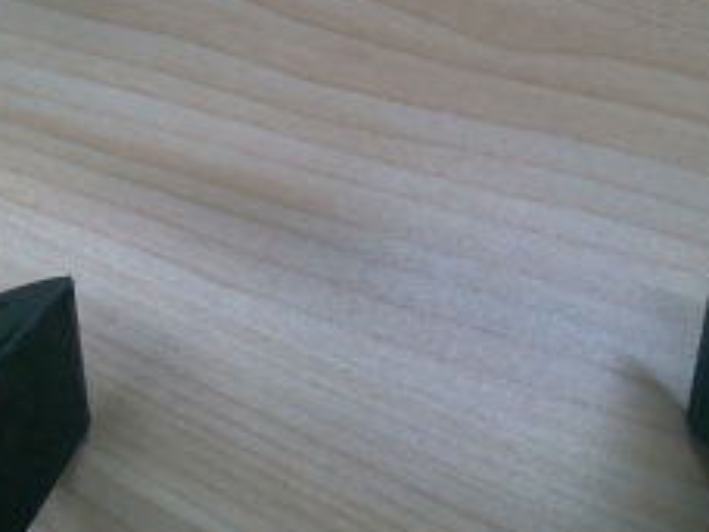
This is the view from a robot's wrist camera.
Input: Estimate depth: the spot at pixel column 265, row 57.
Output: approx. 15.2 cm
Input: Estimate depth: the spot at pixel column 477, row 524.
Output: approx. 11.0 cm
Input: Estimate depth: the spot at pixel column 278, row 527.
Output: approx. 10.9 cm
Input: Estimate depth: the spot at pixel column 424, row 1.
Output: approx. 16.2 cm
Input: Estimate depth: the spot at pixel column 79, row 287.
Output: approx. 12.6 cm
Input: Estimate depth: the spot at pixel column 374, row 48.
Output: approx. 15.5 cm
